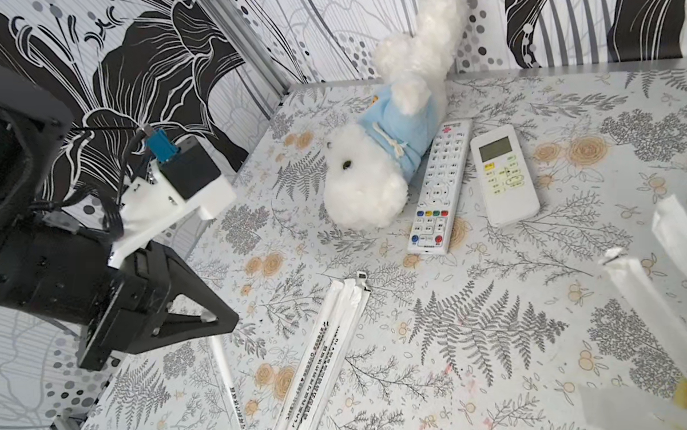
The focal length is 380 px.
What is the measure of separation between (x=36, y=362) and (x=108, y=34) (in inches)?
20.14

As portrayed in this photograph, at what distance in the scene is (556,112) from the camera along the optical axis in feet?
1.515

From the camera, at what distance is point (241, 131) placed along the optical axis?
87.0cm

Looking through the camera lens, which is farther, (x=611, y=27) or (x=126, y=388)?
(x=126, y=388)

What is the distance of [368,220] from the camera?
46.2cm

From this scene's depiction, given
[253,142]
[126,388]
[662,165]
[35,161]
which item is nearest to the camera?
[35,161]

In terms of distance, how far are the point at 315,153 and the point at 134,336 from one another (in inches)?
18.15

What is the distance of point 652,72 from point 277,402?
1.844 ft

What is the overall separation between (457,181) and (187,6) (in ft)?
1.976

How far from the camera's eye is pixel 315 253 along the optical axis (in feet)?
1.829

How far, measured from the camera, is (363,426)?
0.386 meters

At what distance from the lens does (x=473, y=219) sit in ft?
1.463

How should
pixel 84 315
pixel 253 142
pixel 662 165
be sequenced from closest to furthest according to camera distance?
pixel 84 315 < pixel 662 165 < pixel 253 142

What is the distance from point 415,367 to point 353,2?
1.704 feet

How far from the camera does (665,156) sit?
36.4 cm

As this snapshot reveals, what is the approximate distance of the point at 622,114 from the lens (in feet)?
1.358

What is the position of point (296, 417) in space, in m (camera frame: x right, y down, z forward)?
(-0.051, 0.212, 0.420)

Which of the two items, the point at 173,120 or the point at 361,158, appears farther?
the point at 173,120

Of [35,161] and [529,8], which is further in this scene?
[529,8]

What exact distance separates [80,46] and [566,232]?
73.3 centimetres

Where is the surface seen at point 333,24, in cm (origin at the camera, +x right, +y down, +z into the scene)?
(-1.3, -30.0, 69.3)

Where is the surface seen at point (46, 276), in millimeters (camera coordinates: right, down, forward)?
(-177, 36, 244)

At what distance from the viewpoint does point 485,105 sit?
530mm
